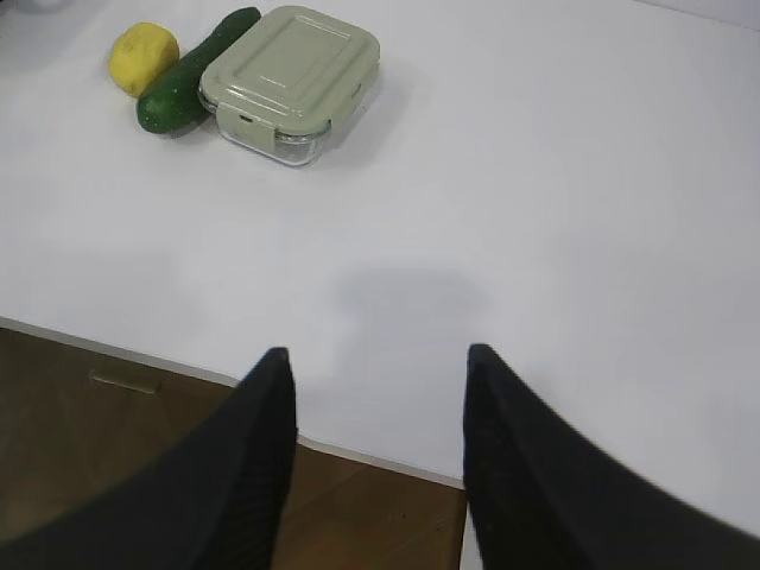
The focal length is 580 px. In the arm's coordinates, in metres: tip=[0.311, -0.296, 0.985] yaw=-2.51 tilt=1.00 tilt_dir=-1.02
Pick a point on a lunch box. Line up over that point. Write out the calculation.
Lunch box: at (287, 74)
Going straight down, the gripper lands at: (318, 539)
Error right in the picture ≈ -0.036 m
Error up in the picture ≈ 0.310 m
Picture right, in the arm's axes = (cos(yaw), sin(yaw)) = (cos(-2.51), sin(-2.51)) = (-0.807, -0.590)
Picture up, in the arm's axes = (-sin(yaw), cos(yaw)) = (0.590, -0.807)
Move = error right × picture right + error up × picture up = -0.036 × (-0.807, -0.590) + 0.310 × (0.590, -0.807) = (0.212, -0.229) m
New position = tip + move = (0.311, -0.296) + (0.212, -0.229) = (0.523, -0.525) m
Length of the move = √(0.212² + (-0.229)²) = 0.312 m
Lined up before the move (within 0.02 m)? 0.312 ≥ 0.02, so no
